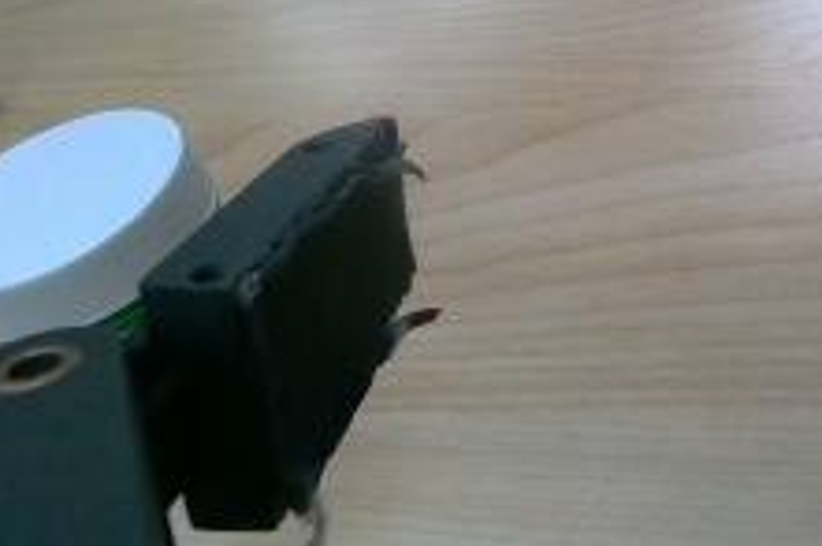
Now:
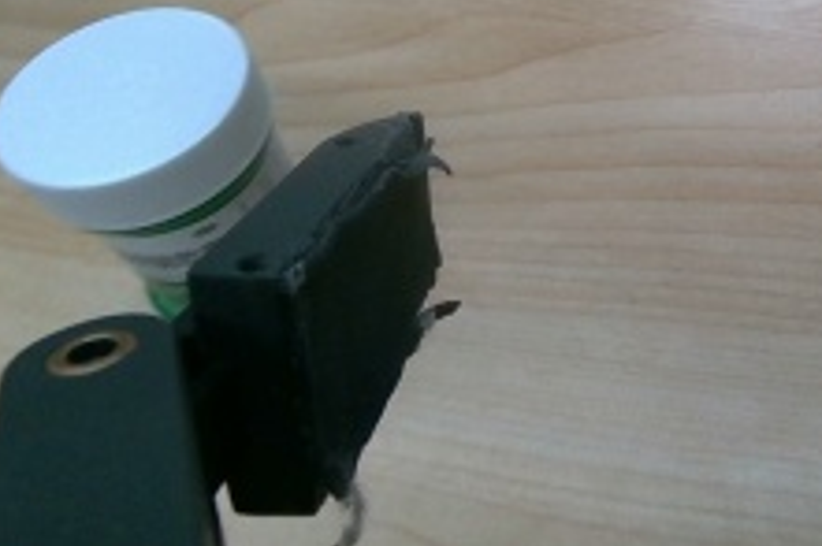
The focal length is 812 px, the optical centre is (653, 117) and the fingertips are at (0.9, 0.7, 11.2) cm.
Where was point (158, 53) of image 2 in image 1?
[99, 152]
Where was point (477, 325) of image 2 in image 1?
[460, 430]
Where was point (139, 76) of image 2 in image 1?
[77, 174]
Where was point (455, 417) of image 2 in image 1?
[433, 540]
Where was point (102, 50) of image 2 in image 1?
[50, 150]
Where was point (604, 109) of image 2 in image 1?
[599, 186]
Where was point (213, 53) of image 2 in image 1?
[152, 145]
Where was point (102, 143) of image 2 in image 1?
[36, 233]
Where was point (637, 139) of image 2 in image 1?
[635, 212]
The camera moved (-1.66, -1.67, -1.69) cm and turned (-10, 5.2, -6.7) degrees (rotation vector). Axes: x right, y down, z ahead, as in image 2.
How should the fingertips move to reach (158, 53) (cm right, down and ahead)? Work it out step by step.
In image 1: (99, 152)
Lens distortion: small
Without the rotation = (99, 152) rotated by (10, -5.2, 6.7) degrees = (-18, -68)
Shift in x = -18 − 158 = -176 px
Pixels from centre = -18 − 653 = -671 px
Depth = (focal length × move right − pixels from centre × move ahead) ÷ shift = (812 × (-1.66) − (-671) × (-1.69)) ÷ (-176) = (-1347.92 − 1133.99) ÷ (-176) = -2481.91 ÷ (-176) = 14.1 cm
Right of the camera = (x − centre x) × depth ÷ focal length = (158 − 653) × 14.1 ÷ 812 = -8.6 cm
Down from the camera = (y − centre y) × depth ÷ focal length = (53 − 117) × 14.1 ÷ 812 = -1.1 cm
From the fingertips = (right, down, depth) − fingertips = (-8.6, -1.1, 14.1) − (0.9, 0.7, 11.2) = (-9.5, -1.8, 2.9) cm
Between the fingers? no
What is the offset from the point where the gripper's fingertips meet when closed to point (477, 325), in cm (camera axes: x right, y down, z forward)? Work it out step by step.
In image 1: (460, 430)
Lens distortion: small
Without the rotation = (460, 430) rotated by (10, -5.2, 6.7) degrees = (365, 255)
Shift in x = 365 − 477 = -112 px
Pixels from centre = 365 − 653 = -288 px
Depth = (focal length × move right − pixels from centre × move ahead) ÷ shift = (812 × (-1.66) − (-288) × (-1.69)) ÷ (-112) = (-1347.92 − 486.72) ÷ (-112) = -1834.64 ÷ (-112) = 16.4 cm
Right of the camera = (x − centre x) × depth ÷ focal length = (477 − 653) × 16.4 ÷ 812 = -3.6 cm
Down from the camera = (y − centre y) × depth ÷ focal length = (325 − 117) × 16.4 ÷ 812 = 4.2 cm
From the fingertips = (right, down, depth) − fingertips = (-3.6, 4.2, 16.4) − (0.9, 0.7, 11.2) = (-4.5, 3.5, 5.2) cm
Between the fingers? no
